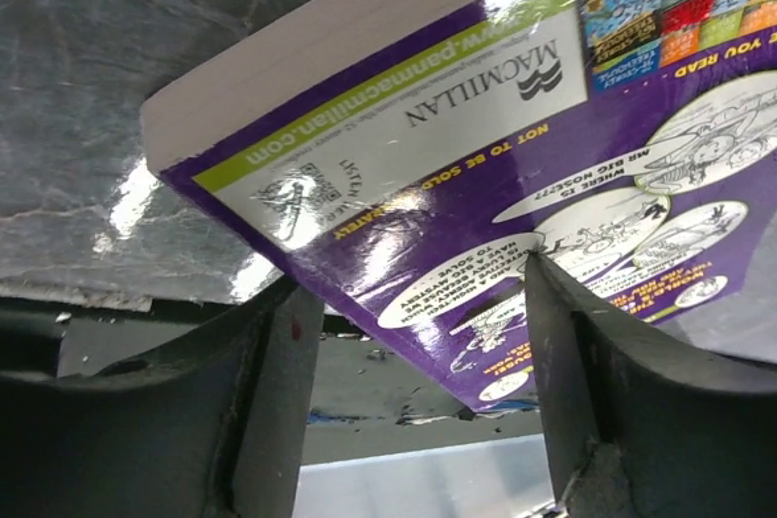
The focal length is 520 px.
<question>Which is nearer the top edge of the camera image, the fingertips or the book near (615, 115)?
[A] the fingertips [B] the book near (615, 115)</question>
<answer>B</answer>
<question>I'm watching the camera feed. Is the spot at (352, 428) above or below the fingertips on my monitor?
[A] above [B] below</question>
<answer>B</answer>
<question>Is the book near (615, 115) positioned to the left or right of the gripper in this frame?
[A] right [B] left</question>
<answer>A</answer>
